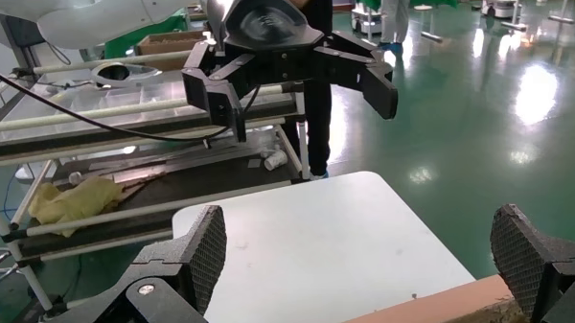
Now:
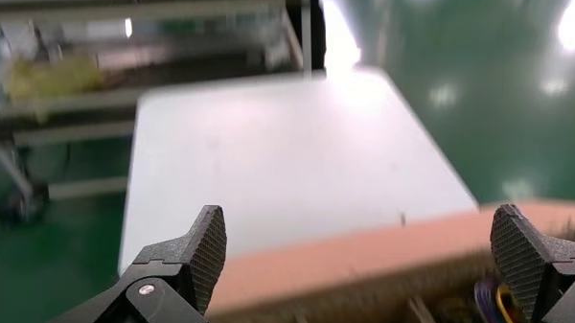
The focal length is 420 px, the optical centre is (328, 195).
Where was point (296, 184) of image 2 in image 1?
[320, 273]
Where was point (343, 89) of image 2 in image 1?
[345, 188]
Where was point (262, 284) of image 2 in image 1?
out of view
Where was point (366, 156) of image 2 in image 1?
[375, 243]
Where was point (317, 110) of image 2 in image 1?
[327, 208]
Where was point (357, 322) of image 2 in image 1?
out of view
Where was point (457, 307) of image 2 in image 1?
out of view
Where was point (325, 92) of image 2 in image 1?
[330, 192]
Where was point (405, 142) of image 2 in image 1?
[406, 228]
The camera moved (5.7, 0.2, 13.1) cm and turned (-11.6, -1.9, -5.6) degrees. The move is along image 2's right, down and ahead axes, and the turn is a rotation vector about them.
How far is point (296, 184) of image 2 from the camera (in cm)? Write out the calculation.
Same point in image 1: (320, 273)
Lens distortion: small
Corrected for the turn = (320, 273) rotated by (11.6, 1.9, 5.6) degrees = (331, 187)
Disparity in x = 331 - 296 = 35 px
Pixels from centre = 331 - 328 = 3 px
Depth = (focal length * move right - pixels from centre * move ahead) / disparity = (420 * 5.7 - 3 * 13.1) / 35 = (2394 - 39.3) / 35 = 2354.7 / 35 = 67.3 cm
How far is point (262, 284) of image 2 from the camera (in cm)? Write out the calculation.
Same point in image 1: out of view, so can't triangulate
Depth: about 28.1 cm
